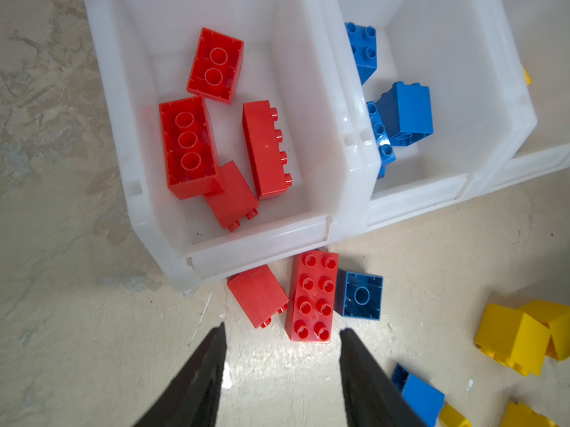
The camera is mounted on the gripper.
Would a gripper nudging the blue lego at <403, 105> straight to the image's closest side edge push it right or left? Right.
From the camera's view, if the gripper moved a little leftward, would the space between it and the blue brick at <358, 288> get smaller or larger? Larger.
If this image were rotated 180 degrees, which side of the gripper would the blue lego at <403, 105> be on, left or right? Left.
